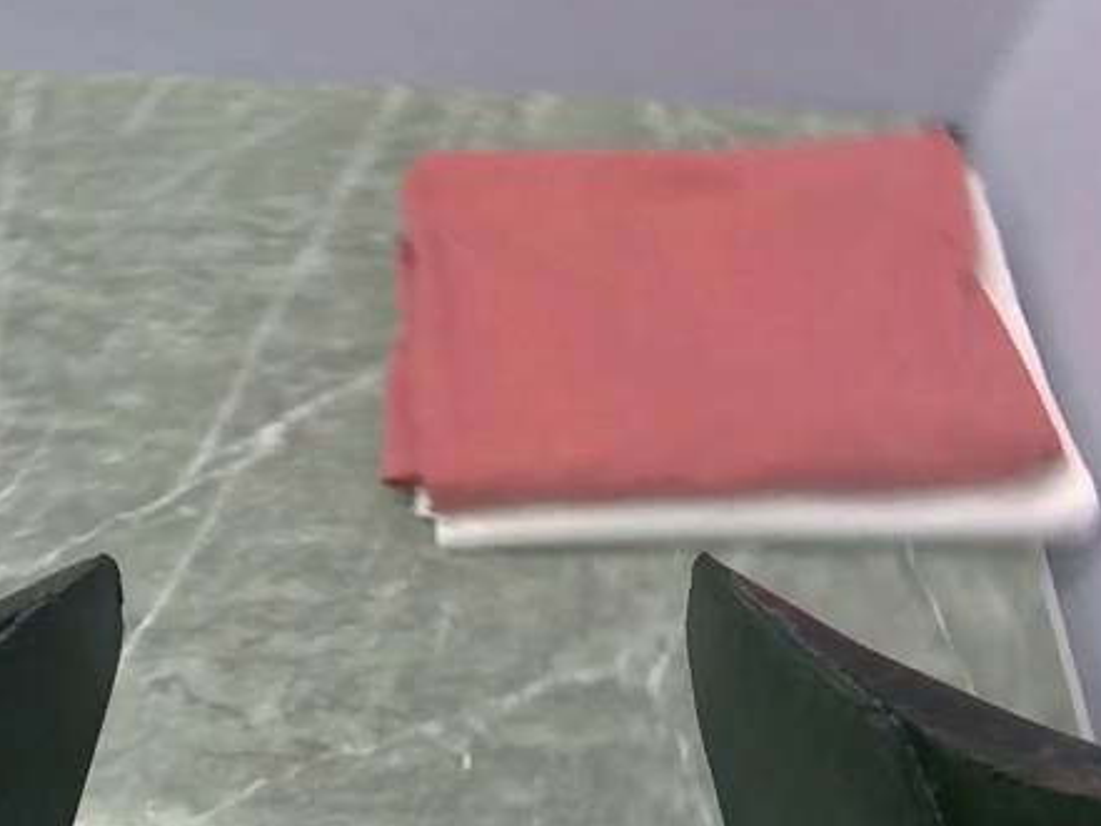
the red cloth length: 29 cm.
